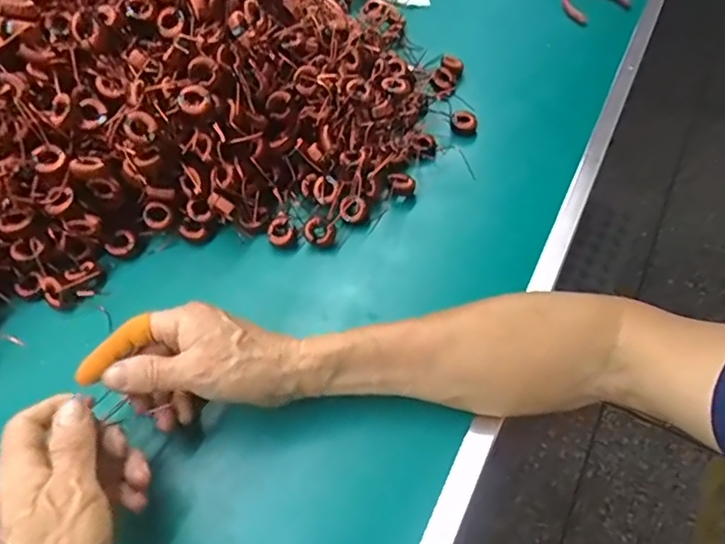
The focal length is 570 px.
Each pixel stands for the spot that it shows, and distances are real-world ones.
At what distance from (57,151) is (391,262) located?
10.96 inches

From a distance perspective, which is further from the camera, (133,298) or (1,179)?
(133,298)

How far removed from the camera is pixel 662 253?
1.294 meters

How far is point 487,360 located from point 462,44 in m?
0.670

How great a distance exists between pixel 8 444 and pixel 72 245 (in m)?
0.210

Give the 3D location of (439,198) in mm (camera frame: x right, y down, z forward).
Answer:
(72, -68, 528)

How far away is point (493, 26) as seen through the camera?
31.88 inches

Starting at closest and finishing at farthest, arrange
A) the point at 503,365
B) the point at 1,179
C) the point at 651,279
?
the point at 503,365 → the point at 1,179 → the point at 651,279

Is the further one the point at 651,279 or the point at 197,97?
the point at 651,279

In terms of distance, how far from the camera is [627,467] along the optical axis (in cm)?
105.3

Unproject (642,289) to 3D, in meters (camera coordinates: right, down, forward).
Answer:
(0.655, 0.041, 1.308)

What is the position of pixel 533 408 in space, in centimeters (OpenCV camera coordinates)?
(11.8, 9.4, 39.3)

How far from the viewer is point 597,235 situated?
1.254m

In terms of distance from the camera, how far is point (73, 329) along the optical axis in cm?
48.1

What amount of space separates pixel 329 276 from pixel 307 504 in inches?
7.04

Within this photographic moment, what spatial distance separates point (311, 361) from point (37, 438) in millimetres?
164

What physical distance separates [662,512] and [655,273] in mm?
531

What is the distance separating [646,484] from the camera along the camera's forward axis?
1.037m

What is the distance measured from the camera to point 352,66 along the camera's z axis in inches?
21.98

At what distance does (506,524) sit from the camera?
100.9cm

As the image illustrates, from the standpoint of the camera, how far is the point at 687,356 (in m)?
0.338

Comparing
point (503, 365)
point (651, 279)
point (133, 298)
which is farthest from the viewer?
point (651, 279)

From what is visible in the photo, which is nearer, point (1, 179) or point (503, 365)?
point (503, 365)
